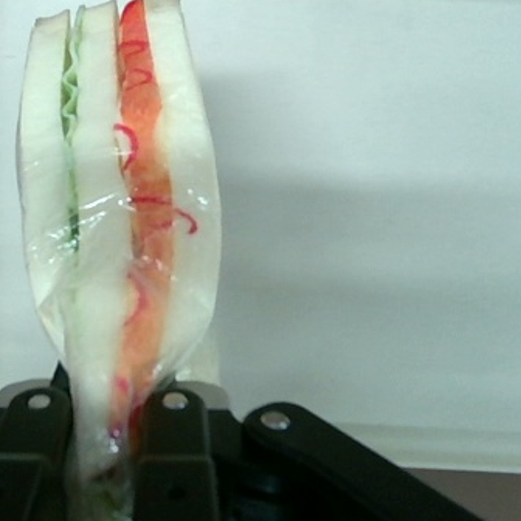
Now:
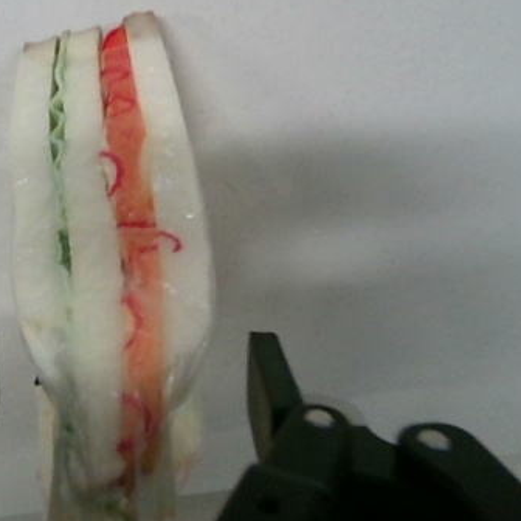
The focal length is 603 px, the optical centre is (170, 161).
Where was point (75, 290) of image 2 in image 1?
moved
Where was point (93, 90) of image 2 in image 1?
moved
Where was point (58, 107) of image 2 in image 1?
moved
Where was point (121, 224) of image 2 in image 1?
moved
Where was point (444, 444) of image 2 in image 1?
on the gripper
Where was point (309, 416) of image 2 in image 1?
on the gripper
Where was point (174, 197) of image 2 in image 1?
moved
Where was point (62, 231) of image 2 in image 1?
moved
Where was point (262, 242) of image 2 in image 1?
[399, 258]
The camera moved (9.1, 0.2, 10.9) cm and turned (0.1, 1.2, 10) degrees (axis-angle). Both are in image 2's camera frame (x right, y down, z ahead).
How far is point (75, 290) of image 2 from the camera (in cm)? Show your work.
Match in image 1: it moved, so can't triangulate
Depth by eye ~ 13.6 cm
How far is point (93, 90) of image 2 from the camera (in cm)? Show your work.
Match in image 1: it moved, so can't triangulate
Depth by eye ~ 15.7 cm
